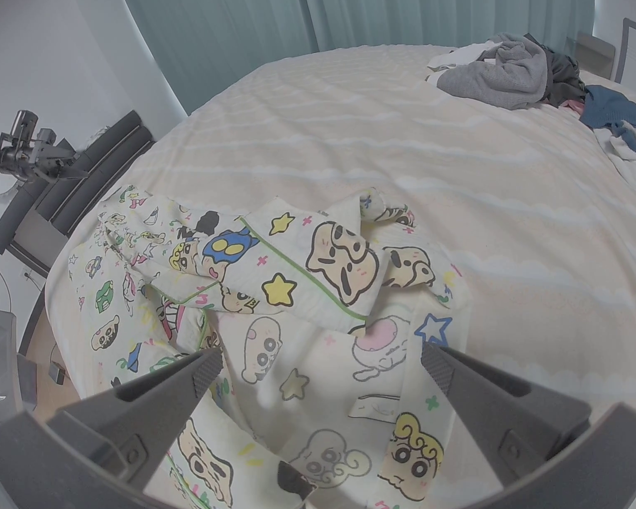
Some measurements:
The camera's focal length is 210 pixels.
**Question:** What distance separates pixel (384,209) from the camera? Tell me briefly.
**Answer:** By my estimate, pixel (384,209) is 0.150 m from the camera.

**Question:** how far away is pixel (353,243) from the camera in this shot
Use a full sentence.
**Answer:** From the viewpoint of this photo, pixel (353,243) is 0.117 m away.

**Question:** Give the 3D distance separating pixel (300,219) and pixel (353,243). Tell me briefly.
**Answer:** The 3D distance between pixel (300,219) and pixel (353,243) comes to 0.049 m.

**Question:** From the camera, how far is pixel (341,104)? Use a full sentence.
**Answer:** In this image, the depth of pixel (341,104) is roughly 0.340 m.

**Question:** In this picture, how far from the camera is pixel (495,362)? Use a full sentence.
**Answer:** From where the picture was taken, pixel (495,362) is about 0.105 m away.

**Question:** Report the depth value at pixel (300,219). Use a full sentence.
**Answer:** The estimated depth of pixel (300,219) from the camera is 0.149 m.

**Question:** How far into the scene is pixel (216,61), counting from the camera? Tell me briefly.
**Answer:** Pixel (216,61) appears at a camera distance of 1.252 m.

